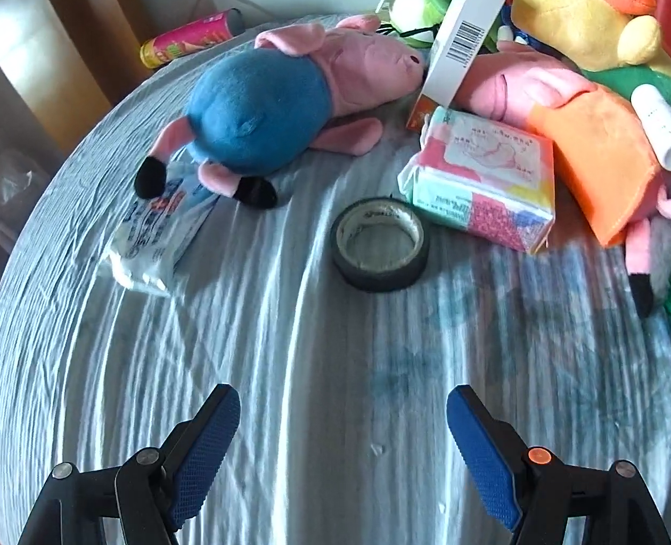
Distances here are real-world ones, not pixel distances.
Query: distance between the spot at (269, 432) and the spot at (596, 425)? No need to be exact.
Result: It comes to 17 cm.
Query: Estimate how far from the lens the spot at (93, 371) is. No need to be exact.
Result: Close to 18 cm.
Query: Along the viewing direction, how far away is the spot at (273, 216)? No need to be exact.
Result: 22 cm from the camera.
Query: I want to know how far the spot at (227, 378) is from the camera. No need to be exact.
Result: Looks like 17 cm.
